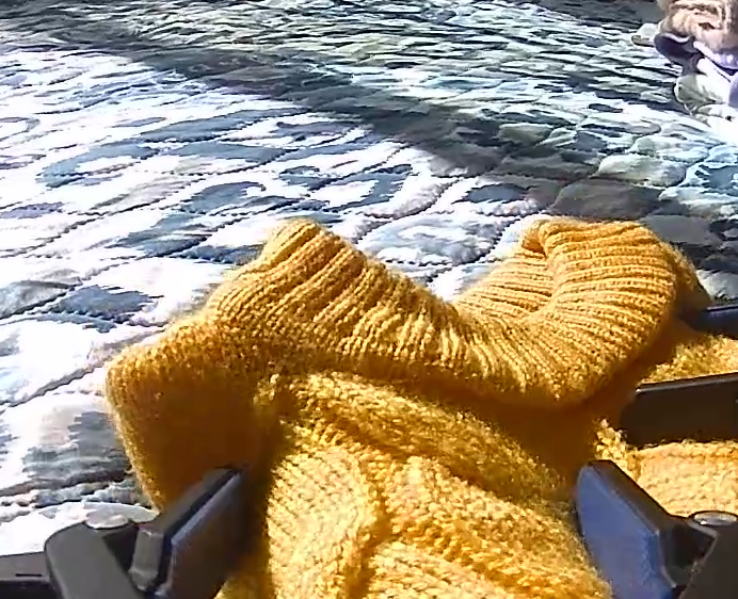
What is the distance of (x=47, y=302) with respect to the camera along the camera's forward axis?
25.8cm

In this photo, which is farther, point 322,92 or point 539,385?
point 322,92

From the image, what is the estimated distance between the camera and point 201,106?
468mm

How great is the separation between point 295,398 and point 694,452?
0.083 metres

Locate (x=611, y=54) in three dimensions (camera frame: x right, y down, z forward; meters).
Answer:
(0.242, -0.248, 0.748)

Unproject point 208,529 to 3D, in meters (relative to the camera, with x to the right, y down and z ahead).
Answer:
(-0.025, 0.035, 0.116)

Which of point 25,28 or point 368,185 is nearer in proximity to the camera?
point 368,185

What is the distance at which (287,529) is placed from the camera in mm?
129

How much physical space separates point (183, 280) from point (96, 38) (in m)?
0.509

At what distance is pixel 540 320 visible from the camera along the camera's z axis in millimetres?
189

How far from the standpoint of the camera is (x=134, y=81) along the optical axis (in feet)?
1.779

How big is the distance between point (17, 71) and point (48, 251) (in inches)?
13.77

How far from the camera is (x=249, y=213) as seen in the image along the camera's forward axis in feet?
1.100

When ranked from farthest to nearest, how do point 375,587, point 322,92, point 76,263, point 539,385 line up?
point 322,92
point 76,263
point 539,385
point 375,587

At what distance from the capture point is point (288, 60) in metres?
0.616

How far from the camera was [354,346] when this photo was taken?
0.154 m

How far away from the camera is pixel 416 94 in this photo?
52.7 centimetres

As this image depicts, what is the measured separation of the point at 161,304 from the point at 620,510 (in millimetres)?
187

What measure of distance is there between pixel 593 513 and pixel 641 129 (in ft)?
1.448

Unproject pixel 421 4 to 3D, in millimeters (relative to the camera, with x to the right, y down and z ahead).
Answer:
(64, -376, 963)

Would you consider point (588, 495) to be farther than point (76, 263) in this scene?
No

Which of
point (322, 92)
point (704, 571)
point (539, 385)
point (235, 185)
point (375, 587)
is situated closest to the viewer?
point (704, 571)

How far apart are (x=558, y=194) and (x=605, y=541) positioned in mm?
291
